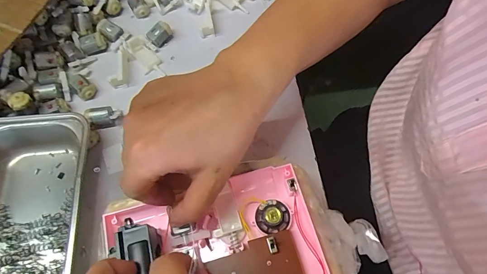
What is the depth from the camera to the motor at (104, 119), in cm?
34.4
